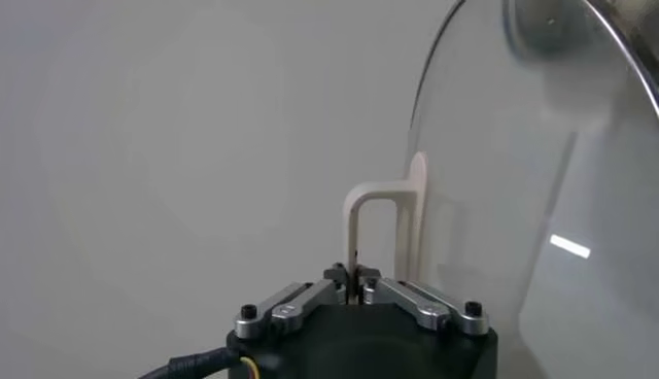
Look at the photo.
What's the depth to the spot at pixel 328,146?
56 cm

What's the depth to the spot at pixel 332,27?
51 cm

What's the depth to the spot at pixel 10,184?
63 cm

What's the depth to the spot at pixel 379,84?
52 cm

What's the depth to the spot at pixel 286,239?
61 cm

